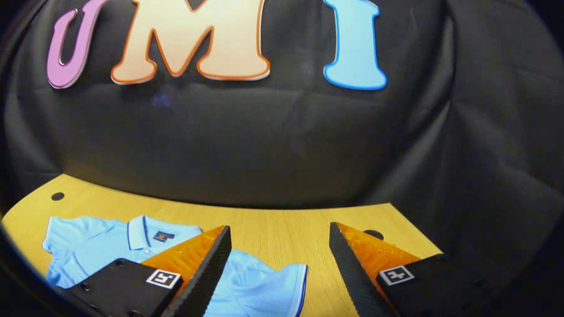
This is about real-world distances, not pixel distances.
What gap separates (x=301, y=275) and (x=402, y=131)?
480 millimetres

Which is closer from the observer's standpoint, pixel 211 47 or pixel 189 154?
pixel 211 47

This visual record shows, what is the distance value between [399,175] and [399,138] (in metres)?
0.145

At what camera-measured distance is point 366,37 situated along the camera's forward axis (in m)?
0.377

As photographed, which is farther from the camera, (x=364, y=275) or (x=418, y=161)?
(x=418, y=161)

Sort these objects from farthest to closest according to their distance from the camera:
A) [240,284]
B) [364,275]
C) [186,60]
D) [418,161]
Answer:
[418,161]
[186,60]
[240,284]
[364,275]

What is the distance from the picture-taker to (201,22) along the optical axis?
11.94 inches

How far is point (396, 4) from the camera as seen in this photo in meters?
0.355

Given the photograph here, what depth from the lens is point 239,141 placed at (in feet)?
1.363

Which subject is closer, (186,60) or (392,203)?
(186,60)

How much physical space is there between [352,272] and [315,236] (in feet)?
1.110

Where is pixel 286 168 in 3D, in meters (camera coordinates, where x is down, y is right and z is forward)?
(0.026, 0.010, 0.462)

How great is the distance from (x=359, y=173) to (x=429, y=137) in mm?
299

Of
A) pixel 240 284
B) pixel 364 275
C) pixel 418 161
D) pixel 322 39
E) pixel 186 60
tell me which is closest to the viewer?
pixel 364 275

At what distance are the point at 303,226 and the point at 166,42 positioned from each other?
550 mm

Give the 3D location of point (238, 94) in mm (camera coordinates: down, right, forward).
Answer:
(-143, -87, 373)

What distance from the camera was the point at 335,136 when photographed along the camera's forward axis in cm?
44.8

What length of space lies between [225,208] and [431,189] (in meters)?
0.731

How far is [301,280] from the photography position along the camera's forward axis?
11.10 inches

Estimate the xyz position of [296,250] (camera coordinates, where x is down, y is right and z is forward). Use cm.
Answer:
(21.1, 2.9, 36.1)

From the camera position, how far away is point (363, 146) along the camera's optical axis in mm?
476

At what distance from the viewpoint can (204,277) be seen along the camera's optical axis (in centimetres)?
8.0

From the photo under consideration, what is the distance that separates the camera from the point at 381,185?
562 mm
